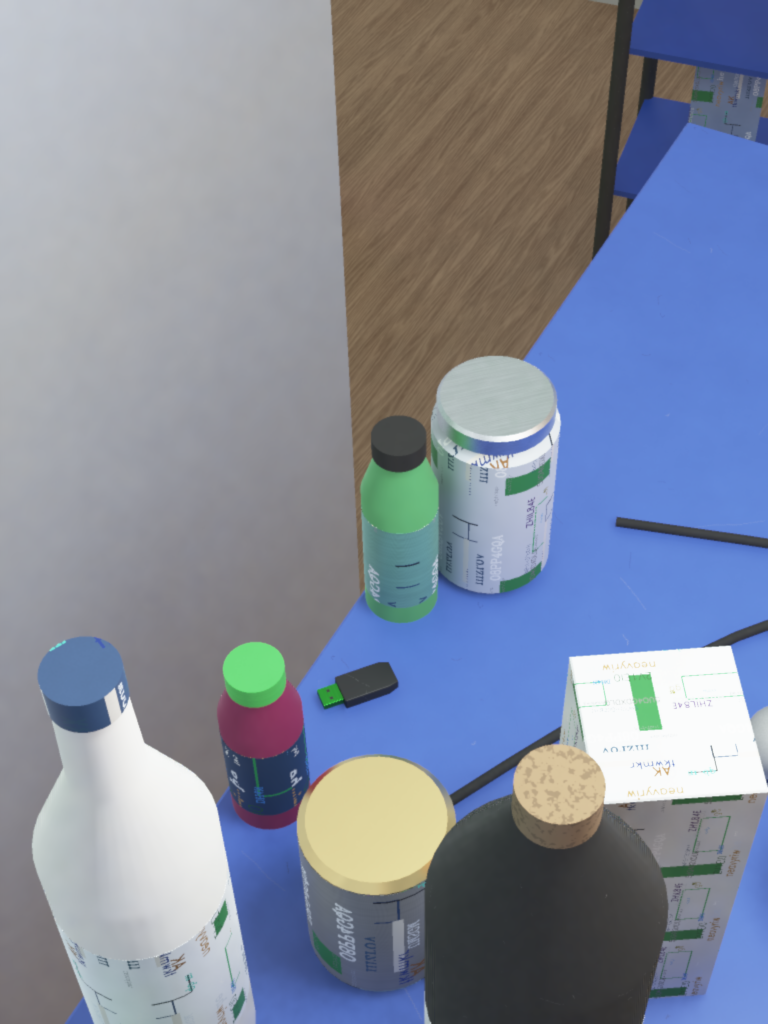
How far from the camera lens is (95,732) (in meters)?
0.573

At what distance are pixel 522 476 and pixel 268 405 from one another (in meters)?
0.704

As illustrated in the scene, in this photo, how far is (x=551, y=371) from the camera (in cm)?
108.9

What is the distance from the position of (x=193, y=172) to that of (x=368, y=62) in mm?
1719

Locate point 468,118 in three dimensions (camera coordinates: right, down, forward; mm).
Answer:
(146, -681, 2785)

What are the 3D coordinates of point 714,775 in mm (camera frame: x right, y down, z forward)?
(135, 108, 657)

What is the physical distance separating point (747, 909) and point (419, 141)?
2.094 m

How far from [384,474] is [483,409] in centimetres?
6.5

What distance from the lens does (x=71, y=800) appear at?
2.007ft

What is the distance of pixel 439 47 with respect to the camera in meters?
2.927

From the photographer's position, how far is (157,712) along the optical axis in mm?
1582

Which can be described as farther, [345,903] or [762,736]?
[762,736]

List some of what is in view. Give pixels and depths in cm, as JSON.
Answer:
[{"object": "bottle", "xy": [134, 859], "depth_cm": 61.9}]

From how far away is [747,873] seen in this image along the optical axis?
0.843m

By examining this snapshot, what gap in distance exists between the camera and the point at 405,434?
0.862m

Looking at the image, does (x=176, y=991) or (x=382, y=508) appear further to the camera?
(x=382, y=508)

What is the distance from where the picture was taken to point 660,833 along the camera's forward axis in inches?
26.46

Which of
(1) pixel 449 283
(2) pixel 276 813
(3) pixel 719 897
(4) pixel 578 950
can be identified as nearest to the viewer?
(4) pixel 578 950
